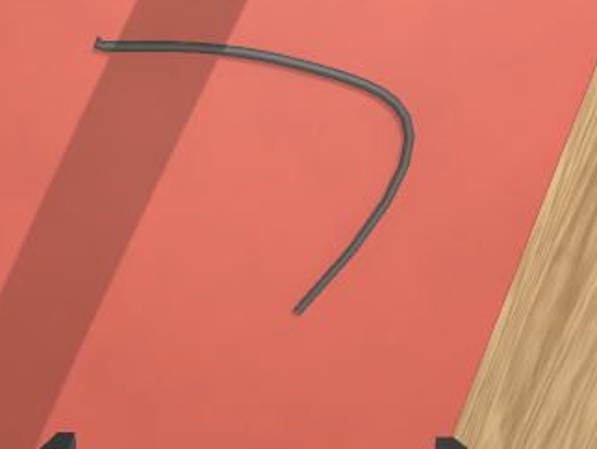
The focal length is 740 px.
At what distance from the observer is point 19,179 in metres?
0.394

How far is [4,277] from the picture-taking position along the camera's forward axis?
40.9cm

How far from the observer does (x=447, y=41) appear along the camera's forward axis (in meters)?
0.399

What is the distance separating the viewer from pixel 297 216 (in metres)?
0.417

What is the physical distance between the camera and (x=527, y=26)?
1.318 feet

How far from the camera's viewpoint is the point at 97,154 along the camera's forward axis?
396 millimetres

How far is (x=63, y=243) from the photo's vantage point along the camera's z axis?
407mm

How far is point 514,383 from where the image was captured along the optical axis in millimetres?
1247
